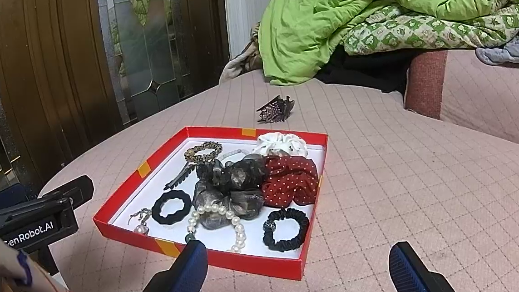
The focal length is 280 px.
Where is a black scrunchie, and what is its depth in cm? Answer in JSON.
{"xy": [289, 213], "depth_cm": 31.4}
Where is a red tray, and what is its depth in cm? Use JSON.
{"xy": [256, 264], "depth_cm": 24.4}
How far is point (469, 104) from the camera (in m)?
0.567
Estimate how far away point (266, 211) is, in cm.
32.5
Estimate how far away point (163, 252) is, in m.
0.268
